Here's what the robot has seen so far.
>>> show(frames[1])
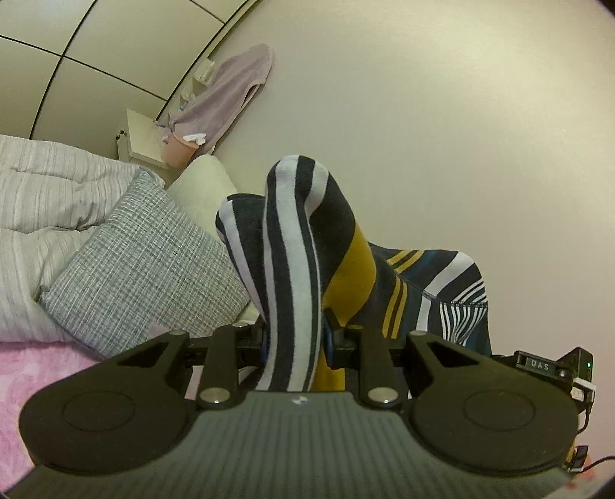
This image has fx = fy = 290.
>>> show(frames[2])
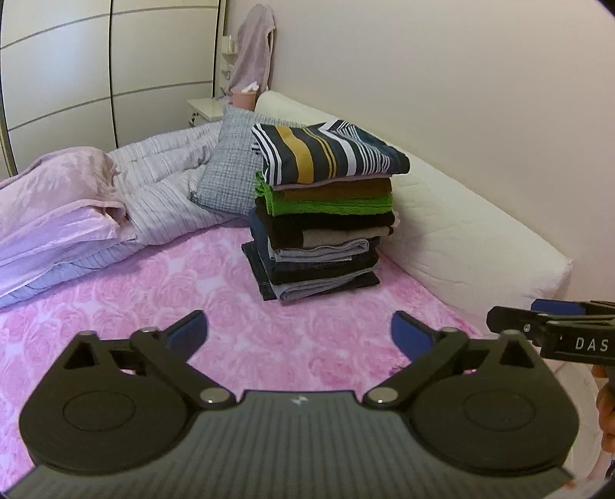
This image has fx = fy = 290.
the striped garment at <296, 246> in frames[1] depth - 10.0 cm.
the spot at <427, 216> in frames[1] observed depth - 64.8 cm.
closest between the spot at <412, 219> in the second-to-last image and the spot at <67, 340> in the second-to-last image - The spot at <67, 340> in the second-to-last image.
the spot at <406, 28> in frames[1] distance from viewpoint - 74.4 cm.
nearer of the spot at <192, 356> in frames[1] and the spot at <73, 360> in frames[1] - The spot at <192, 356> in frames[1].
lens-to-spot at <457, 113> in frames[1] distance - 62.9 cm.
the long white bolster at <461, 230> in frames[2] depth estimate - 66.0 cm.
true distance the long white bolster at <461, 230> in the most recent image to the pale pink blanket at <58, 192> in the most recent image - 104.9 cm.
